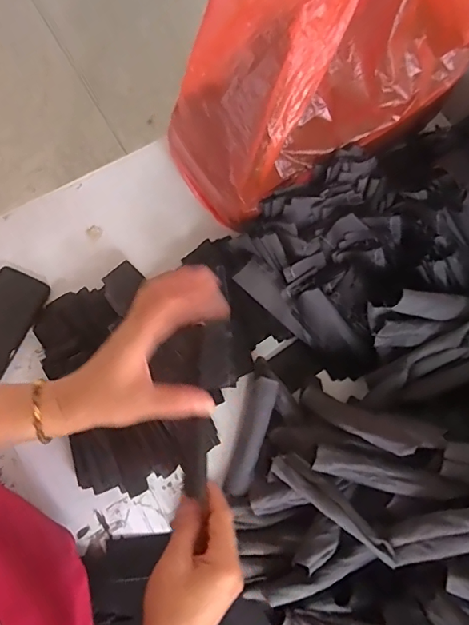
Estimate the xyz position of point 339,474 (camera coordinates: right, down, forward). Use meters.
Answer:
(0.110, 0.175, 0.546)

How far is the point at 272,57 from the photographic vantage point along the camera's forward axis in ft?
1.671

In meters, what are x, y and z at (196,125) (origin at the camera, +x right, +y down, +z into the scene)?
(-0.051, -0.238, 0.593)

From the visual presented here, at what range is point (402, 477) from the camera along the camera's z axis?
20.84 inches

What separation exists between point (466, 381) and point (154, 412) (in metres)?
0.384

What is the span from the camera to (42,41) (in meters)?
1.549

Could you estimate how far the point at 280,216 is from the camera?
60.2cm

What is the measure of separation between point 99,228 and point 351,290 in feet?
1.173

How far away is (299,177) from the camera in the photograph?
61.5cm

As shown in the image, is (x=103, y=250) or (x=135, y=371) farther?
(x=103, y=250)

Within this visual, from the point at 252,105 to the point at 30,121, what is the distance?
1.288m

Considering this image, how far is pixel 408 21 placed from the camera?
0.538 metres

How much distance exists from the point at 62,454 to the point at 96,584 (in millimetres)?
154

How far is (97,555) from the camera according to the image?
57.3cm

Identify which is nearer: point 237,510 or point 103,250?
point 237,510

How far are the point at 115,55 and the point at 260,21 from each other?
1.341 metres

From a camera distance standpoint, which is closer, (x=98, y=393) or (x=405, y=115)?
(x=98, y=393)

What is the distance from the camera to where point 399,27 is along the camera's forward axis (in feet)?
1.766

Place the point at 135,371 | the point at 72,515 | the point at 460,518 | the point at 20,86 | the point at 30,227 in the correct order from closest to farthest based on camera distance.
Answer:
the point at 135,371 < the point at 460,518 < the point at 72,515 < the point at 30,227 < the point at 20,86

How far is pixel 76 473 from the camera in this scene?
58.9 cm

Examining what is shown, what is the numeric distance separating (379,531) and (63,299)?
467mm

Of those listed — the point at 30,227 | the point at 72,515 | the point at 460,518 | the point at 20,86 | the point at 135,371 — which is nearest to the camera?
the point at 135,371

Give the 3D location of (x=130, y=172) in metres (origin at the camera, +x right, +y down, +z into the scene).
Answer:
(-0.158, -0.212, 0.692)
